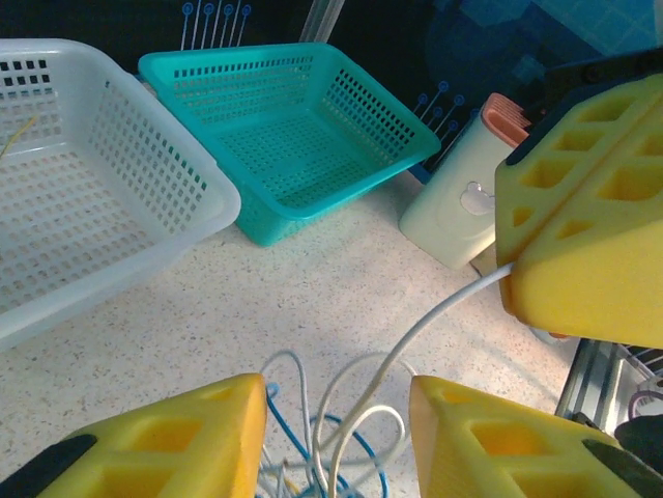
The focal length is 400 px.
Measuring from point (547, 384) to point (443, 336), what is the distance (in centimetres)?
16.5

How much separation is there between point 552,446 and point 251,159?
539mm

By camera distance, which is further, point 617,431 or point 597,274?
point 617,431

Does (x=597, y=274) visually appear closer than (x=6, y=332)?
Yes

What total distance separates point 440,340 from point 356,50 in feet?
1.846

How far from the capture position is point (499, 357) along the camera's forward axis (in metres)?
0.530

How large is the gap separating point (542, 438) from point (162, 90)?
0.449 metres

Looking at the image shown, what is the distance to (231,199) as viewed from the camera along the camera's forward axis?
35.8 cm

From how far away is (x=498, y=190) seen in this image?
0.098m

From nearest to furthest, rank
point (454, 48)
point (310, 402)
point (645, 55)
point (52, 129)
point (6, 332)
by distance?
point (645, 55) < point (6, 332) < point (310, 402) < point (52, 129) < point (454, 48)

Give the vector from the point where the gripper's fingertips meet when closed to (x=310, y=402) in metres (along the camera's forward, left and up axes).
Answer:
(0.294, 0.022, -0.113)

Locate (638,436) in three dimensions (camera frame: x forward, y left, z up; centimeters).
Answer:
(38.0, -29.3, -17.9)

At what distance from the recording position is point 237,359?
0.383 m

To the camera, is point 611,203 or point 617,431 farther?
point 617,431

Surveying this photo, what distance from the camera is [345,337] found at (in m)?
0.448

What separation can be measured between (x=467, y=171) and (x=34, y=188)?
477mm

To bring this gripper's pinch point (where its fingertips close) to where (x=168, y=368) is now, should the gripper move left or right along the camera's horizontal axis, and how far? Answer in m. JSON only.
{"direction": "left", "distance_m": 0.144}

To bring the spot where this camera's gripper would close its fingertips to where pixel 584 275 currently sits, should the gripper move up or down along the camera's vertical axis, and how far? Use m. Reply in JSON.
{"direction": "up", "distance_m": 0.029}

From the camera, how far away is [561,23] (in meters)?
0.553

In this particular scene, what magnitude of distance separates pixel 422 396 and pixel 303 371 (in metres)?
0.333

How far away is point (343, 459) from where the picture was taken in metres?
0.367

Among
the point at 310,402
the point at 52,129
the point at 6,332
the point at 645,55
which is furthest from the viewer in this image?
the point at 52,129

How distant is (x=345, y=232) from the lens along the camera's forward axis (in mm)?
551

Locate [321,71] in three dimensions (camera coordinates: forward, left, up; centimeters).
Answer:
(65.5, 1.6, 28.9)

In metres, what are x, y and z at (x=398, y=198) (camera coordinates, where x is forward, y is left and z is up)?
(0.654, -0.108, 0.080)

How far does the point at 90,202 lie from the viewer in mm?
410

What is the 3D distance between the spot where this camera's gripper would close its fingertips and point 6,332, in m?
0.229
